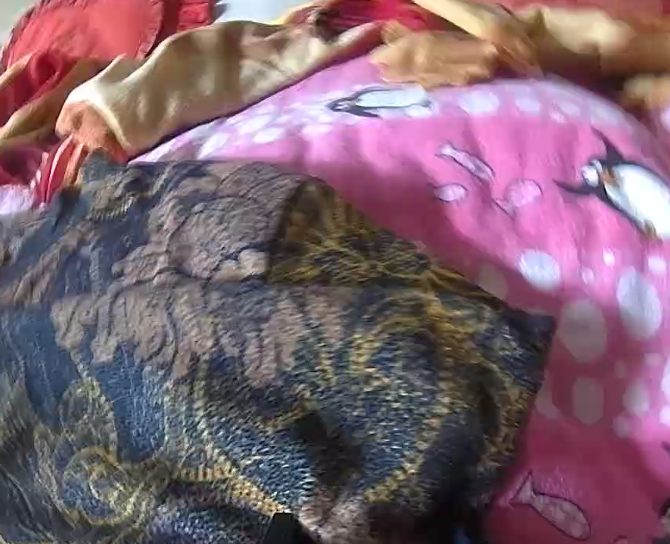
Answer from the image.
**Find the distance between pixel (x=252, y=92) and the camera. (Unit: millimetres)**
Somewhere near 289 mm.

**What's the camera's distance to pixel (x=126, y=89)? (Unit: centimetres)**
It's about 26.3 cm away.

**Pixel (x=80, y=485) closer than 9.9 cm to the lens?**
No

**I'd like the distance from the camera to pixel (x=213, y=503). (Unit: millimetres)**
I'd estimate 109 mm.

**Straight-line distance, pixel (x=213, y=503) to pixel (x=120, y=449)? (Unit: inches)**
It comes to 1.5 in.

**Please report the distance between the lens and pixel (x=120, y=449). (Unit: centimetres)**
I'd estimate 12.6 cm.

